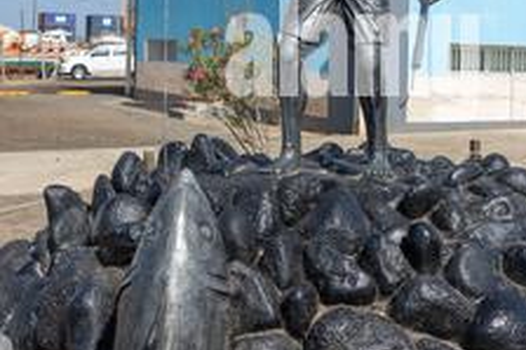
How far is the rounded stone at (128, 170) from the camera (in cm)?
472.5
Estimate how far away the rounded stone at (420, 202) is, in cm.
404.3
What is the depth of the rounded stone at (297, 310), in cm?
355.6
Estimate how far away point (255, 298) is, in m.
3.55
